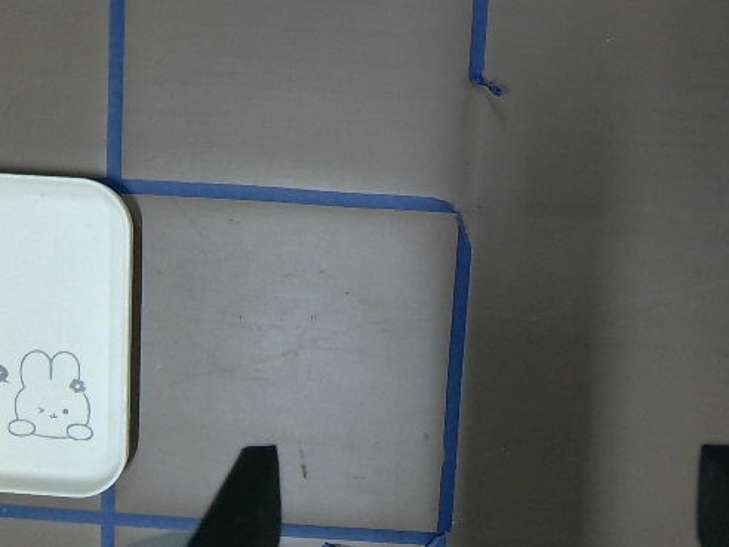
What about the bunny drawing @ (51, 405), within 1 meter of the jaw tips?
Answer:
yes
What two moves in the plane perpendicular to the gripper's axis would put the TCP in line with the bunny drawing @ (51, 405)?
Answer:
left: 29.0 cm, then down: 11.5 cm
